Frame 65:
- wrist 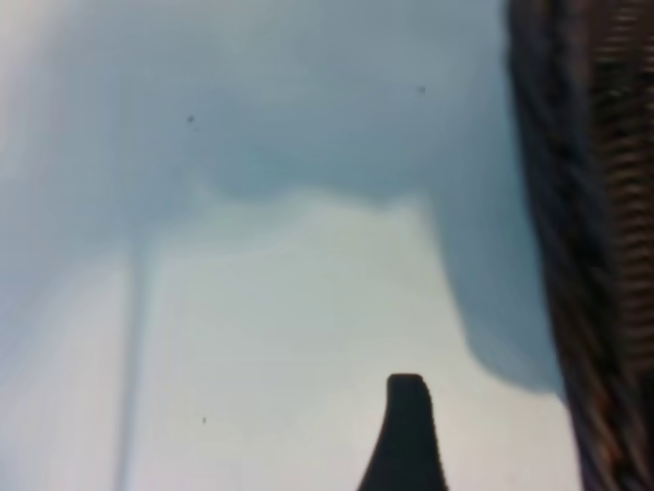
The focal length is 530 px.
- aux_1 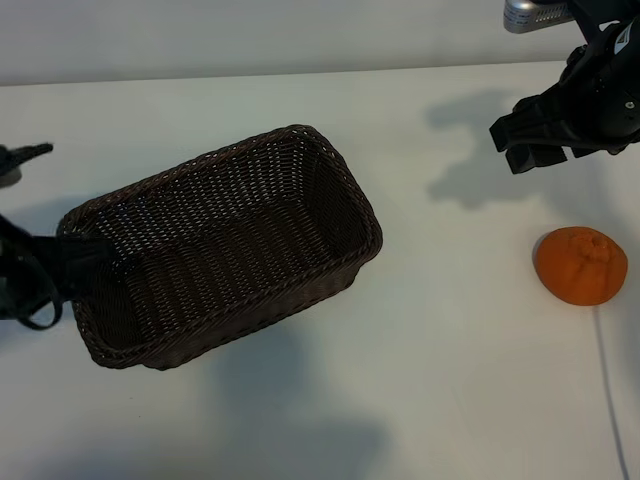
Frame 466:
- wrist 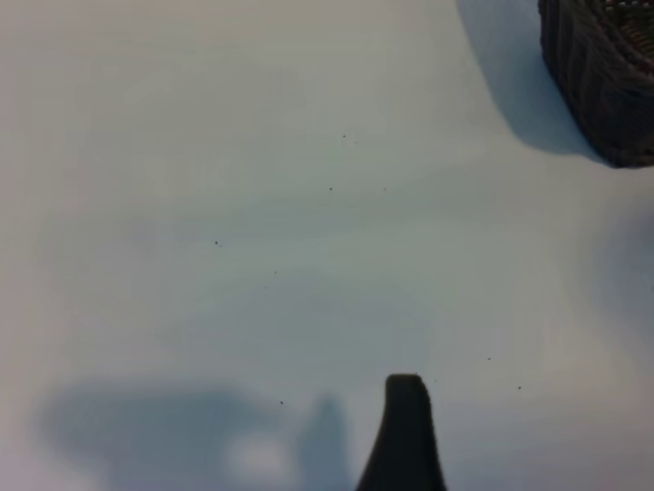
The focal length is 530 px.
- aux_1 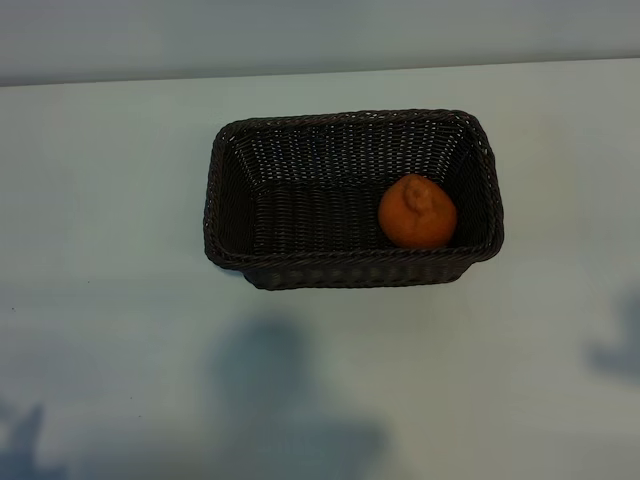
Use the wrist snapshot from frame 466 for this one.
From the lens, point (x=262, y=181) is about 32cm away.
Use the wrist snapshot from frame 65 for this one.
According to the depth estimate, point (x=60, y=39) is 18cm from the camera.
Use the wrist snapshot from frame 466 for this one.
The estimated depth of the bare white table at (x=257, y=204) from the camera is 32cm.
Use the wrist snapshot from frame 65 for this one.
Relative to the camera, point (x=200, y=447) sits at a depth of 19cm.
